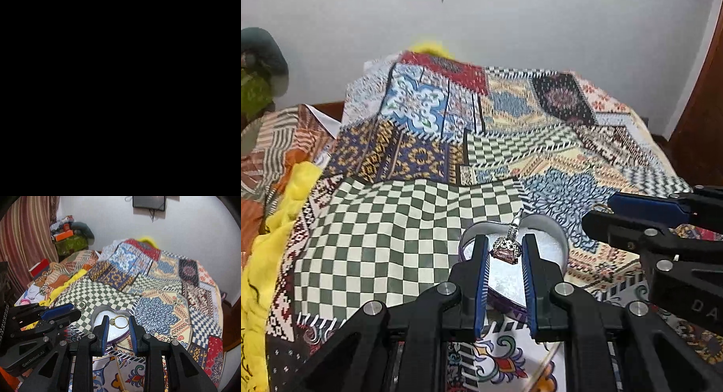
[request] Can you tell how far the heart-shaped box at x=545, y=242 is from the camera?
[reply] 8.9 inches
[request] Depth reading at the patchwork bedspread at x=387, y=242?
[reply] 8.8 inches
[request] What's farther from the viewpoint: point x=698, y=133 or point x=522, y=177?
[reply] point x=698, y=133
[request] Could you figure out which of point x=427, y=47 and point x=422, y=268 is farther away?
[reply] point x=427, y=47
